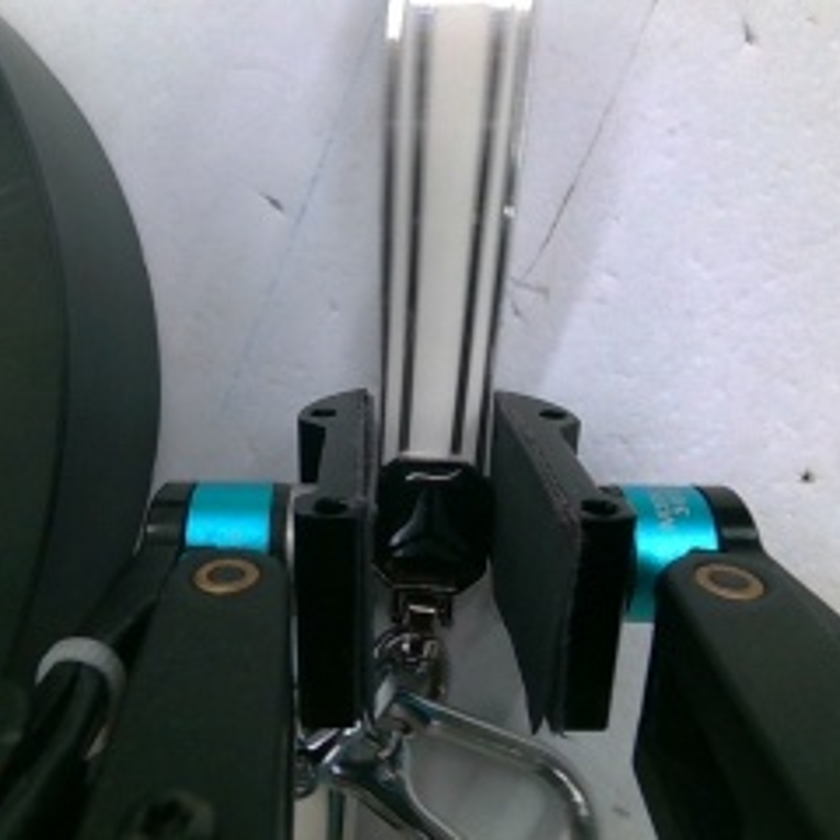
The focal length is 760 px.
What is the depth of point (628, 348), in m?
0.108
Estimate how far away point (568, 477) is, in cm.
7.6
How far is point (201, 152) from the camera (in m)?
0.113
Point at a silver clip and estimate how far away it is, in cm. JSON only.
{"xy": [439, 750], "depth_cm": 10.9}
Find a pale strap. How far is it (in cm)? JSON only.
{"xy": [456, 211], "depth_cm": 8.9}
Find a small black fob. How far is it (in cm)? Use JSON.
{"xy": [428, 516], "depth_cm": 8.8}
